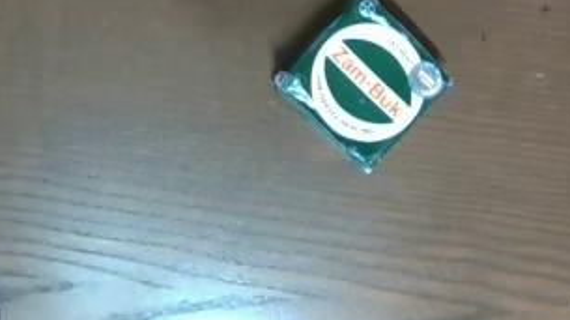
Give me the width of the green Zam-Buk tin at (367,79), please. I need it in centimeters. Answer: 6.2 cm.
